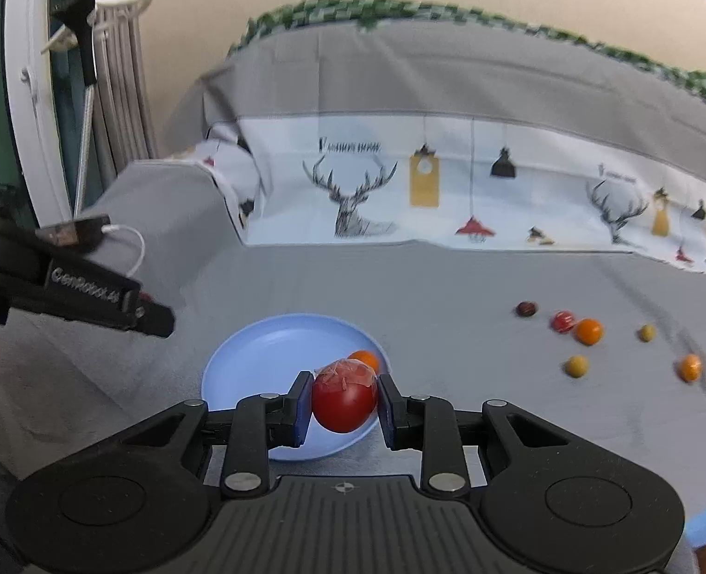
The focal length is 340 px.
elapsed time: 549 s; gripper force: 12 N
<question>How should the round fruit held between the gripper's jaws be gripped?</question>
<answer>Gently, to avoid crushing it</answer>
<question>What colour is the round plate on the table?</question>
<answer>The round plate is light blue.</answer>
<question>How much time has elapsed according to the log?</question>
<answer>The elapsed time is 549 s.</answer>
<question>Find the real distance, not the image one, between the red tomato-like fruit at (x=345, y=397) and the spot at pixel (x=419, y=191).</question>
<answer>0.635 meters</answer>
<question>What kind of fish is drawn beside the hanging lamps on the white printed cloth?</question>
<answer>The animal drawn there is not a fish but a deer with antlers.</answer>
